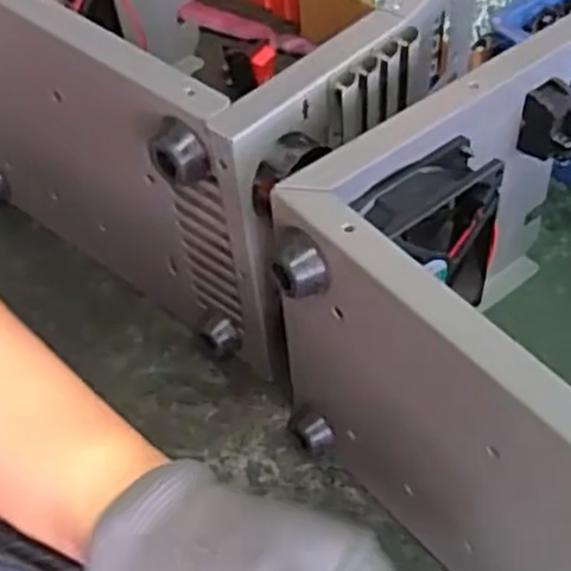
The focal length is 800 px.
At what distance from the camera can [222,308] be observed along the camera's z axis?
1.353ft

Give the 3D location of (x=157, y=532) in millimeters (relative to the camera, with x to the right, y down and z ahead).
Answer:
(-41, 80, 258)

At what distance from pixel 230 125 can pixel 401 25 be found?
0.097 meters

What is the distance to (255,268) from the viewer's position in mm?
371

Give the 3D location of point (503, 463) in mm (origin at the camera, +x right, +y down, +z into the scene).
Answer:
(73, 59, 256)

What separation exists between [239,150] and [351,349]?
86 millimetres

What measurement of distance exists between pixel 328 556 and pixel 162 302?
0.233 m

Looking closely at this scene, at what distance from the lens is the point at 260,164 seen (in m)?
0.343

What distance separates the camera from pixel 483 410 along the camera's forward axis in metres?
0.251

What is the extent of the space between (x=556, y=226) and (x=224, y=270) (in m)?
0.220

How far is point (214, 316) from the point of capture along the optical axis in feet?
1.375

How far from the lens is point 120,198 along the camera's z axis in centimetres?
42.0

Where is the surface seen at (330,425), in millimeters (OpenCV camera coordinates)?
(21, 66, 373)

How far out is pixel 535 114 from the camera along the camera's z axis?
38.4 cm

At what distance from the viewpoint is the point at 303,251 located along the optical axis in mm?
293

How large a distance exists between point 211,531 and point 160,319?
21.2 centimetres

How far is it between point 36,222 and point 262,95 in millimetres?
231

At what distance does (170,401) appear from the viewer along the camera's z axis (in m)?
0.417
